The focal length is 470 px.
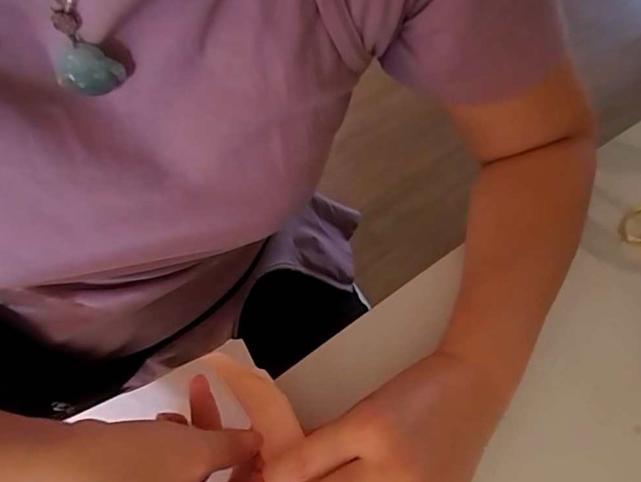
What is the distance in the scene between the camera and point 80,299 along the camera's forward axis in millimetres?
347

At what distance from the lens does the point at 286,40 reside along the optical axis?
232 millimetres

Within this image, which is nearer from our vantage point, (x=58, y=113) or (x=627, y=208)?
(x=58, y=113)

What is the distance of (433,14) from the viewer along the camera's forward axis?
256mm

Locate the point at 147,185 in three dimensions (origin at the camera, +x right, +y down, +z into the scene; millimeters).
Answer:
(-89, -29, 253)

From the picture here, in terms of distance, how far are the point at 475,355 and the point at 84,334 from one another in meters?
0.287

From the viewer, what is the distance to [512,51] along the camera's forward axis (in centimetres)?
28.5

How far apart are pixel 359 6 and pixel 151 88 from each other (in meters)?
0.111

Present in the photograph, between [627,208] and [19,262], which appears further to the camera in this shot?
[627,208]

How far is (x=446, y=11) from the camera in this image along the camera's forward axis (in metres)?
0.251

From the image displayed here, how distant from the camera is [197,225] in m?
0.276

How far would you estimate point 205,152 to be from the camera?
0.256m

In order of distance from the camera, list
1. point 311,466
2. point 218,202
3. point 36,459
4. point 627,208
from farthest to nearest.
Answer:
point 627,208 > point 218,202 > point 311,466 > point 36,459

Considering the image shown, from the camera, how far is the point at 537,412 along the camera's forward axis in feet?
1.207

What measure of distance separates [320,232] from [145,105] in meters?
0.338

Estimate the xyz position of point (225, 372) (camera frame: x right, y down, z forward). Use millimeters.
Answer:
(-56, 80, 289)

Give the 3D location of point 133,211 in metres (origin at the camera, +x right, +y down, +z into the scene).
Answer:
(-0.097, -0.016, 0.256)

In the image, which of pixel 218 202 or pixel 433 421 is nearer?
pixel 433 421

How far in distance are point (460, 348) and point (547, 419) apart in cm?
15.4

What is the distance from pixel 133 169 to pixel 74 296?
5.71 inches

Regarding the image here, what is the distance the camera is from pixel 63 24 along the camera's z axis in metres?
0.199

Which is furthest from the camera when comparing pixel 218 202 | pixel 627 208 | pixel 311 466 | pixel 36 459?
pixel 627 208

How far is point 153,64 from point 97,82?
25 millimetres
